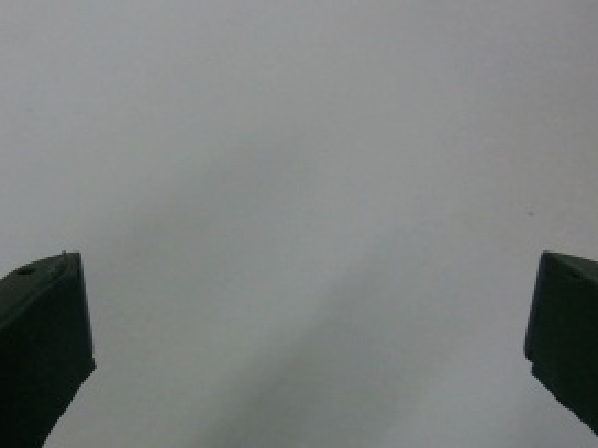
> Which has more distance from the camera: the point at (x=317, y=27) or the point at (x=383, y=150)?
point at (x=317, y=27)
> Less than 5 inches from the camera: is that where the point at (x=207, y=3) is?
No
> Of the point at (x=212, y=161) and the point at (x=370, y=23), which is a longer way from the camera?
point at (x=370, y=23)
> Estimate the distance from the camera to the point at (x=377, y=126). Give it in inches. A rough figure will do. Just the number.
9
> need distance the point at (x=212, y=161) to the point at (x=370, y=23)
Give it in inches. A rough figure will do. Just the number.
5
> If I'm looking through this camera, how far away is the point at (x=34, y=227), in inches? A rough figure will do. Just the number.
7
